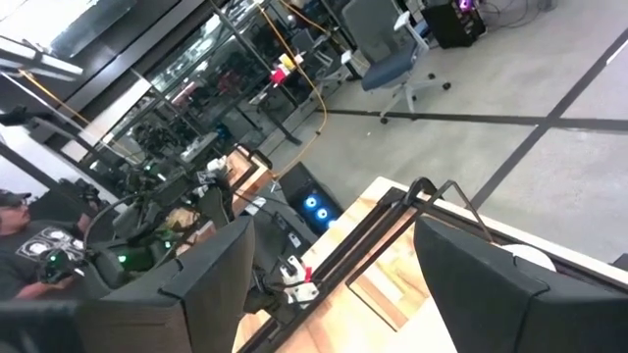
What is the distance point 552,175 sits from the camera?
1511 mm

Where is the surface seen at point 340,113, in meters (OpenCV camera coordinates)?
(0.356, -0.767, 4.093)

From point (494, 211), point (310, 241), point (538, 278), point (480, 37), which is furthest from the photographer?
point (480, 37)

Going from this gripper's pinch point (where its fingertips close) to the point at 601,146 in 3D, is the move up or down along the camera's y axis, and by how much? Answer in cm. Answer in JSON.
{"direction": "up", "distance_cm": 14.0}

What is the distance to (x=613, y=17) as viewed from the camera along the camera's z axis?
6.686 ft

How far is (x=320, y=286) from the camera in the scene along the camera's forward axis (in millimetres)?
708

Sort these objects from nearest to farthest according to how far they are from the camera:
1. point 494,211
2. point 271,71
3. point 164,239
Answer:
point 164,239, point 494,211, point 271,71

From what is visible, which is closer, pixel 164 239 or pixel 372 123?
pixel 164 239

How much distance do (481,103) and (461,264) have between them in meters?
2.561

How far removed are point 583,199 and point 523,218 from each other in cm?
23.2

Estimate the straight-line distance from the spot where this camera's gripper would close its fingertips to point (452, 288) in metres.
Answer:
0.039

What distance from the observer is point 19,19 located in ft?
8.634

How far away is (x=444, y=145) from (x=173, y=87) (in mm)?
3792

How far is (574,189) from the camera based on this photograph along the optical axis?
4.556 ft

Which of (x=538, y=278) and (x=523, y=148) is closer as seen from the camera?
(x=538, y=278)

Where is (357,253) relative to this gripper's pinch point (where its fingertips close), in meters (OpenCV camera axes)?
(0.091, 0.160, 0.603)

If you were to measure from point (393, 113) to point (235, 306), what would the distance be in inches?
125.37

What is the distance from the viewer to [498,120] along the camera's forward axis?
2.047 meters

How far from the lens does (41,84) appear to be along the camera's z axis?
3.881 m

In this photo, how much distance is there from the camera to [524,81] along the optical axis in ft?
7.063

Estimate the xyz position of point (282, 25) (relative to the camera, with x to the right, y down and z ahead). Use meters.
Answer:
(-0.420, -2.075, 4.460)

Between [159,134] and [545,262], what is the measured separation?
4.753 meters

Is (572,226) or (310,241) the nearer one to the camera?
(572,226)

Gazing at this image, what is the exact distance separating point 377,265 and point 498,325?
628mm

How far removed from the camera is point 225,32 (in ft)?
14.609

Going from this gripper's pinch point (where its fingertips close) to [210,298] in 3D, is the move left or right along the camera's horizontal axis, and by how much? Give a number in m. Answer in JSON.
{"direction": "left", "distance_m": 0.033}

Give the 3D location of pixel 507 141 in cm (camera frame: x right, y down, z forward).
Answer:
(114.1, -18.4, 185.1)
